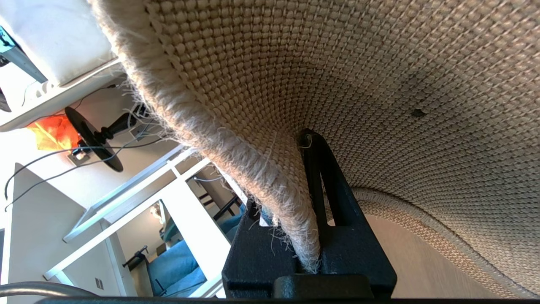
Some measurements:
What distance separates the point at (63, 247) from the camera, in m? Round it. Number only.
0.90
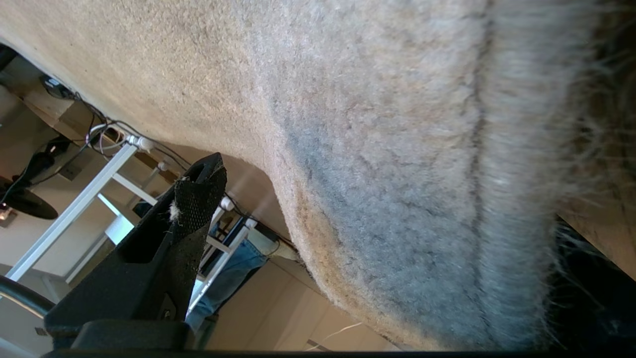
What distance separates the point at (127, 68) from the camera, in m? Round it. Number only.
0.40
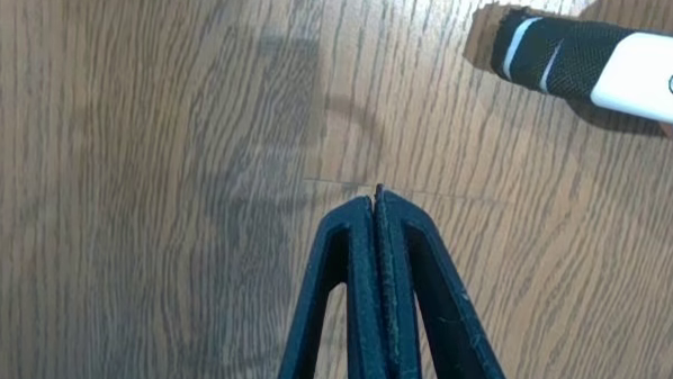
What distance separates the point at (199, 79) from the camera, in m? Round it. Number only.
0.40
